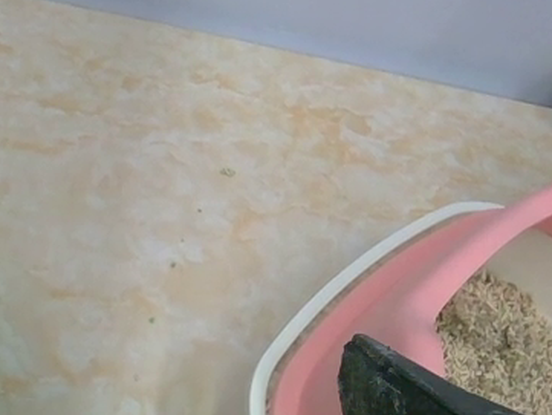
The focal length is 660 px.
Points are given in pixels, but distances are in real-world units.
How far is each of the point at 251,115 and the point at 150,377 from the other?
26.4 centimetres

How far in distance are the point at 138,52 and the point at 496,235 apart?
1.213 ft

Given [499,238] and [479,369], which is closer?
[499,238]

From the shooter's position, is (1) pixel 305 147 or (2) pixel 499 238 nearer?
(2) pixel 499 238

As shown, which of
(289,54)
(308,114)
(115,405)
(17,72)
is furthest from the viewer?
(289,54)

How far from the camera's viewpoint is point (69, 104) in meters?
0.529

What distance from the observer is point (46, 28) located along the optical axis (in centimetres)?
57.9

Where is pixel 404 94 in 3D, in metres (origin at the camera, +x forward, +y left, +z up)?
(0.665, -0.115, 0.104)

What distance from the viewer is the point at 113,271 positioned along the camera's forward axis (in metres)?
0.444

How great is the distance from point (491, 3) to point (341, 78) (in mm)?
143

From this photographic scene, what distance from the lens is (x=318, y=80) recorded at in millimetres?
641

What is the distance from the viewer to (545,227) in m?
0.468

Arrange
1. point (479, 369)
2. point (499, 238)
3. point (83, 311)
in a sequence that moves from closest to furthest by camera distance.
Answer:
point (499, 238), point (83, 311), point (479, 369)

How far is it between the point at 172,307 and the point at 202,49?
0.278m

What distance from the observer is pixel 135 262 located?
1.487 feet

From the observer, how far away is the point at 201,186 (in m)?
0.517

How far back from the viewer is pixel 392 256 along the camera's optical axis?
0.410 meters

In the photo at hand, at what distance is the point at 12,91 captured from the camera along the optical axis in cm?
52.0

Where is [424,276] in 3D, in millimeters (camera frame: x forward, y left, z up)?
(341, -70, -34)

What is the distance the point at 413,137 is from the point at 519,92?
0.509 ft

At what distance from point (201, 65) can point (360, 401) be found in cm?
50.5

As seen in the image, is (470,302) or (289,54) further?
(289,54)

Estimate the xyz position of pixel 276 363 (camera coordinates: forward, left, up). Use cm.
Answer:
(34.6, 0.1, -8.1)
